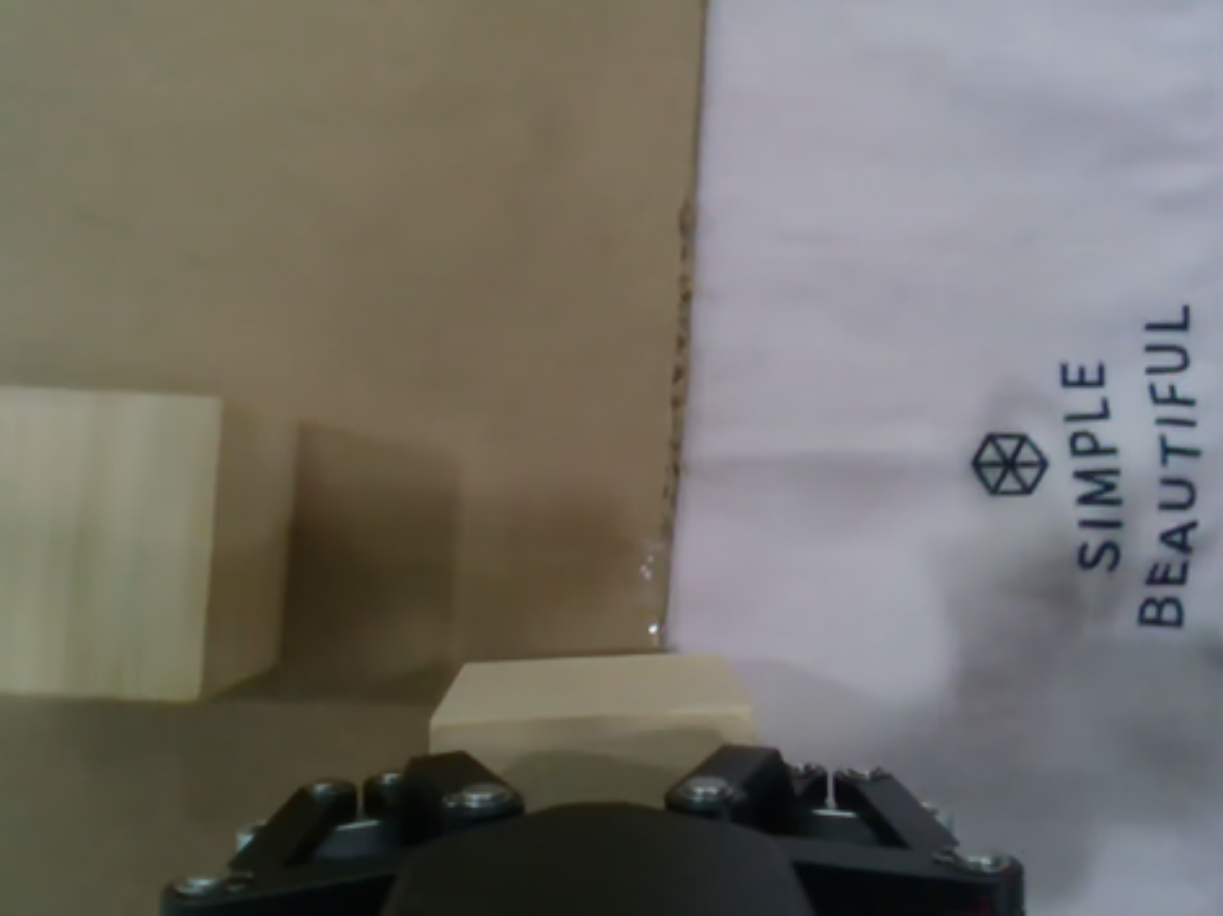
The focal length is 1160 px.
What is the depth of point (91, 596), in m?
0.235
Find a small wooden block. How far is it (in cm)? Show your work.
Position in the image: (104, 498)
Edge pixels: (93, 694), (108, 395)
Apparent size = √((108 - 93)² + (694 - 395)²) = 299 px
True size ≈ 6.0 cm
Distance = focal length · true size / apparent size = 1160 · 6.0 / 299 = 23.3 cm
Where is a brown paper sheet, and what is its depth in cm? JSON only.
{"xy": [301, 200], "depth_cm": 30.2}
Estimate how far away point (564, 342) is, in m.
0.301
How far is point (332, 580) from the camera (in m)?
0.296
